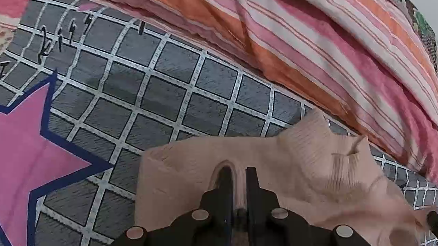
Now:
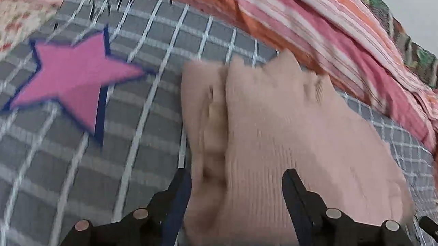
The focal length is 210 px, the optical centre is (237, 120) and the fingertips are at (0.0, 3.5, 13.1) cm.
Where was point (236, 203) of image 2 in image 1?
out of view
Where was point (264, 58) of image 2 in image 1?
[283, 120]
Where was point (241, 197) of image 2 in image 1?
out of view
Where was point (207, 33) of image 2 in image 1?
[195, 80]
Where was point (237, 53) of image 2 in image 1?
[241, 113]
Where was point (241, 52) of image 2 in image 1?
[247, 110]
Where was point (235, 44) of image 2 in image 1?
[238, 97]
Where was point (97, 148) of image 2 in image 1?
out of view
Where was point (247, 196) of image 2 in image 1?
out of view
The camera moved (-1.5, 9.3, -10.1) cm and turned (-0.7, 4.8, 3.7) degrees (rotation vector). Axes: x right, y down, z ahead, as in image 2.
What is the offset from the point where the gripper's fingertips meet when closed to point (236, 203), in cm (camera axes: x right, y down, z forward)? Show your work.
Match in image 1: out of view, so can't triangulate
Estimated depth ≈ 14.3 cm
Right of the camera ≈ 0.0 cm
Down from the camera ≈ 6.0 cm
Offset = (right, down, depth) - fingertips = (0.0, 6.0, 14.3) - (0.0, 3.5, 13.1) = (0.0, 2.5, 1.2) cm
Would closing now pinch that exact spot? no
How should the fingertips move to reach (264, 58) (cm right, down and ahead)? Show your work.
Match in image 1: (283, 120)
Lens distortion: small
Without the rotation = (283, 120) rotated by (0.7, -4.8, -3.7) degrees = (265, 115)
Shift in y = 115 - 58 = 57 px
Pixels from centre = 115 - 120 = -5 px
Depth = (focal length × move down - pixels from centre × move ahead) / shift = (210 × 9.3 - (-5) × (-10.1)) / 57 = (1953 - 50.5) / 57 = 1902.5 / 57 = 33.4 cm
Right of the camera ≈ 4.6 cm
Down from the camera ≈ -10.1 cm
Offset = (right, down, depth) - fingertips = (4.6, -10.1, 33.4) - (0.0, 3.5, 13.1) = (4.6, -13.6, 20.3) cm
Would closing now pinch that exact spot? no
